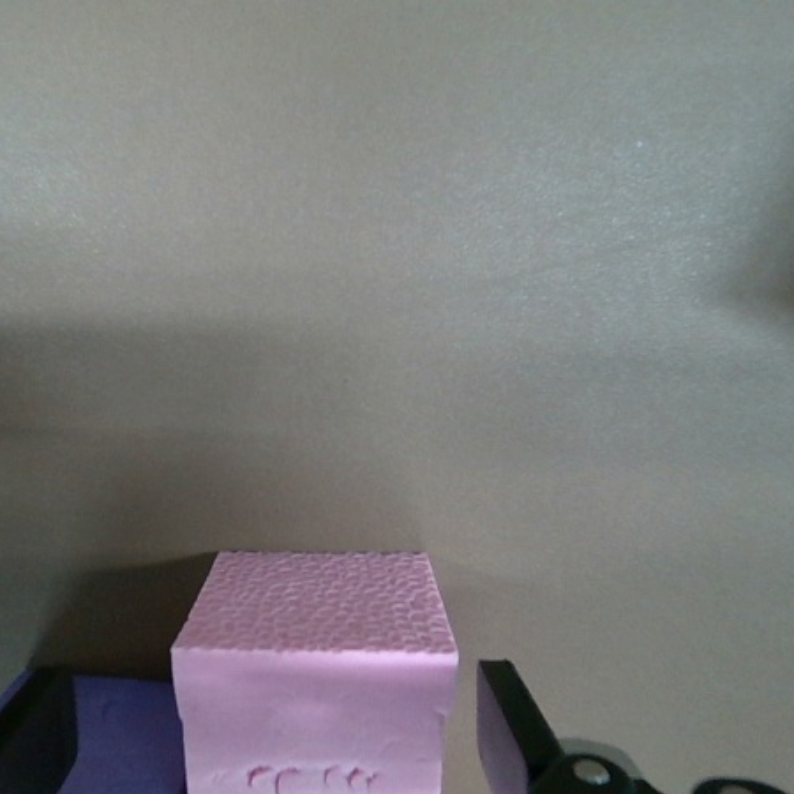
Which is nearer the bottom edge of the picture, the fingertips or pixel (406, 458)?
the fingertips

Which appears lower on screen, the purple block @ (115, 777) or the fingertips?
the purple block @ (115, 777)

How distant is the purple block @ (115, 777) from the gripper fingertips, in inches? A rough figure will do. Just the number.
2

